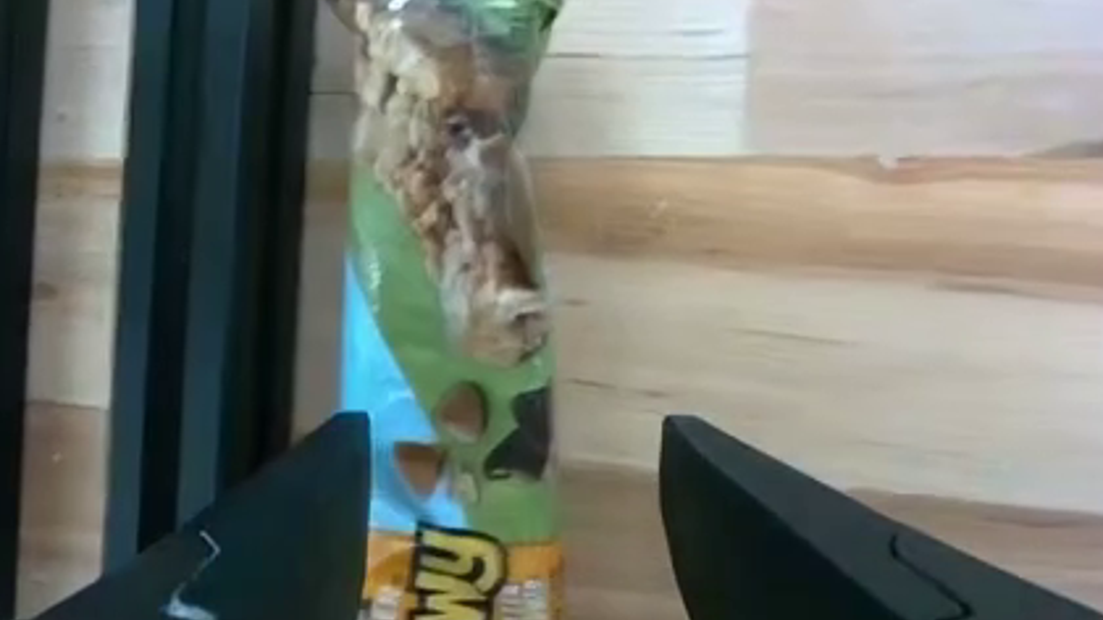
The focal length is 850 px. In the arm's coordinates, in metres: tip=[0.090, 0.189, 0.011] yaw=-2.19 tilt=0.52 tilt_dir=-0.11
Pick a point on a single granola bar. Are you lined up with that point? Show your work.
Single granola bar: pixel (445, 240)
Spot straight below the gripper: (516, 450)
Gap right in the image ≈ -0.008 m
Gap up in the image ≈ 0.026 m
Image right, in the arm's axes = (cos(yaw), sin(yaw)) = (cos(-2.19), sin(-2.19)) = (-0.580, -0.814)
Image up, in the arm's axes = (-sin(yaw), cos(yaw)) = (0.814, -0.580)
Move = gap right × image right + gap up × image up = -0.008 × (-0.580, -0.814) + 0.026 × (0.814, -0.580) = (0.026, -0.009) m
Target = tip + move = (0.090, 0.189) + (0.026, -0.009) = (0.116, 0.180) m
Length of the move = √(0.026² + (-0.009)²) = 0.028 m
Lined up (within 0.02 m)? 0.028 ≥ 0.02, so no
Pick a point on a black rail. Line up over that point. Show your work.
Black rail: pixel (11, 216)
Spot straight below the gripper: (516, 450)
Gap right in the image ≈ -0.089 m
Gap up in the image ≈ 0.037 m
Image right, in the arm's axes = (cos(yaw), sin(yaw)) = (cos(-2.19), sin(-2.19)) = (-0.580, -0.814)
Image up, in the arm's axes = (-sin(yaw), cos(yaw)) = (0.814, -0.580)
Move = gap right × image right + gap up × image up = -0.089 × (-0.580, -0.814) + 0.037 × (0.814, -0.580) = (0.082, 0.051) m
Target = tip + move = (0.090, 0.189) + (0.082, 0.051) = (0.172, 0.240) m
Length of the move = √(0.082² + 0.051²) = 0.097 m
Lined up before moving (within 0.02 m)? 0.097 ≥ 0.02, so no
